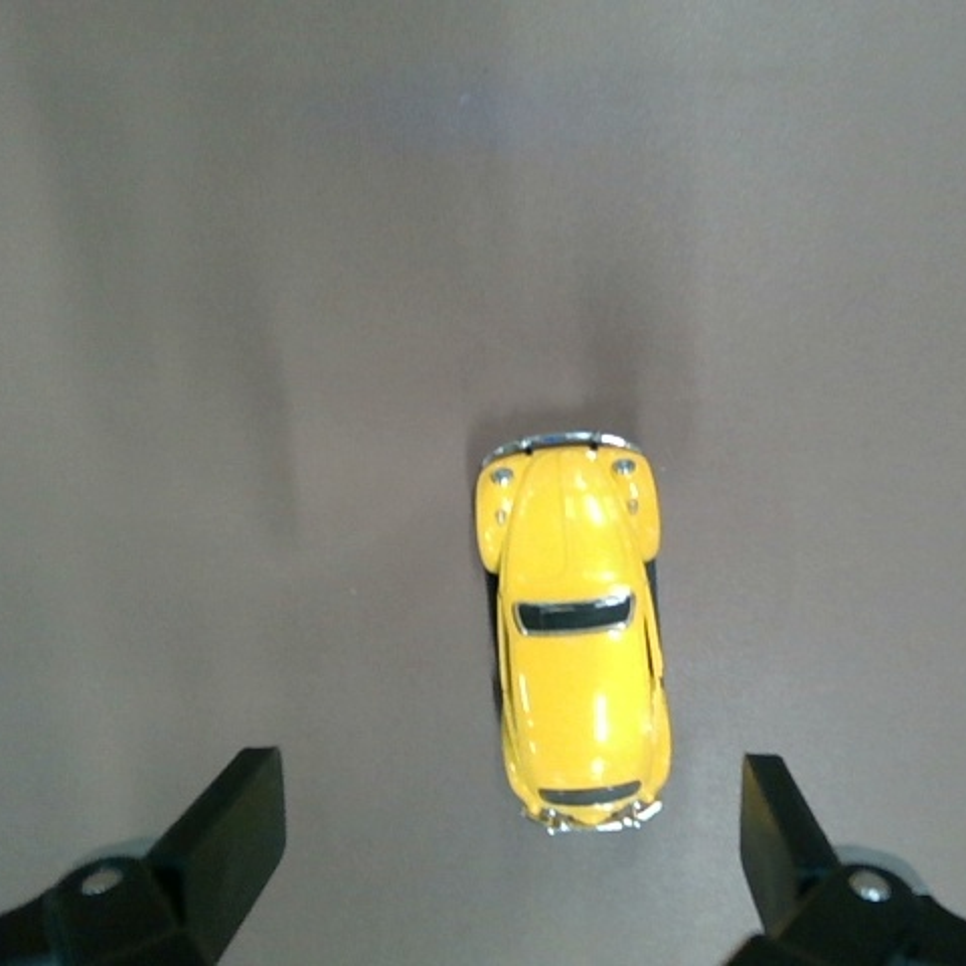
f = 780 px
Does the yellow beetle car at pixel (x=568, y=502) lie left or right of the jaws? right
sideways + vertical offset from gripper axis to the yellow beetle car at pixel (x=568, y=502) right: 0.4 inches; up: 2.0 inches
